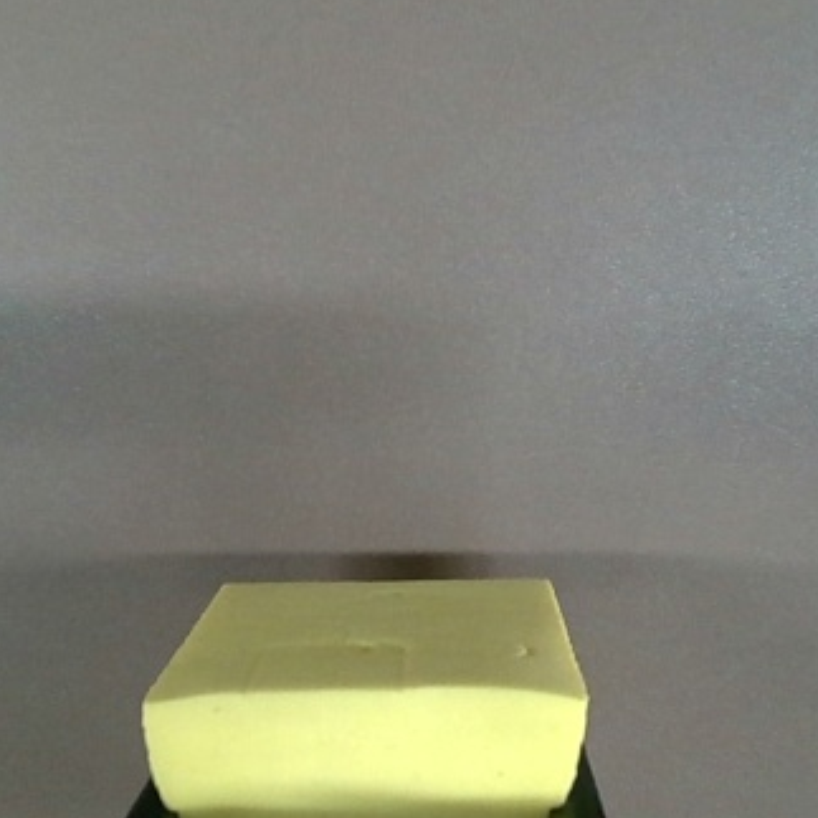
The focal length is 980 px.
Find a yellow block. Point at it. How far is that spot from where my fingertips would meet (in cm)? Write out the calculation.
Where the fingertips would meet: pixel (374, 786), depth ~ 16.4 cm
Yellow block: pixel (363, 743), depth ~ 12.9 cm
Ahead = object depth - fingertip depth = 12.9 - 16.4 = -3.5 cm
Right of the fingertips ~ 0.1 cm
Down from the fingertips ~ -1.9 cm
Distance = sqrt(ahead**2 + right**2 + down**2) = sqrt((-3.5)**2 + 0.1**2 + (-1.9)**2) = 4.0 cm
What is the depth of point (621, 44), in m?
0.209
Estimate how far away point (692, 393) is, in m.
0.217
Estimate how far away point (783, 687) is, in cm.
22.5
